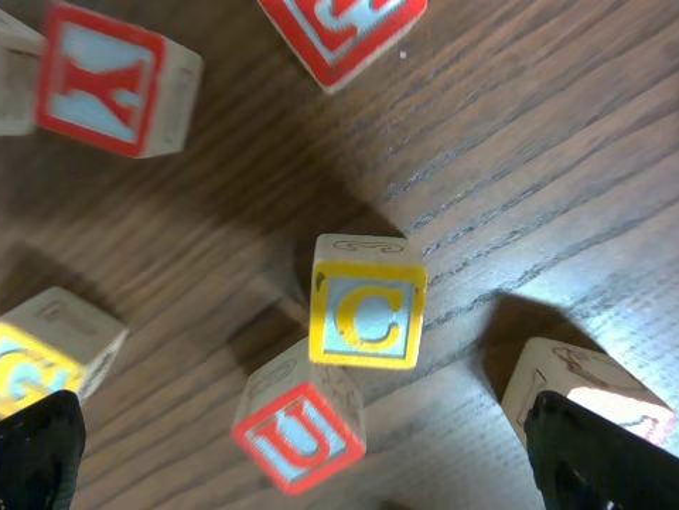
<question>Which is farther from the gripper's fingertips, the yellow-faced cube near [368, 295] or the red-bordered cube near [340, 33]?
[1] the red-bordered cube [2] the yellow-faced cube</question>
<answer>1</answer>
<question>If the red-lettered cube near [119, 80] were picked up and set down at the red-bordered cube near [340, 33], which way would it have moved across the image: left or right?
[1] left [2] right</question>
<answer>2</answer>
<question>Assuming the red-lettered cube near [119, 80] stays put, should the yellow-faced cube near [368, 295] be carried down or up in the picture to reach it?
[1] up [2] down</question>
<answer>1</answer>
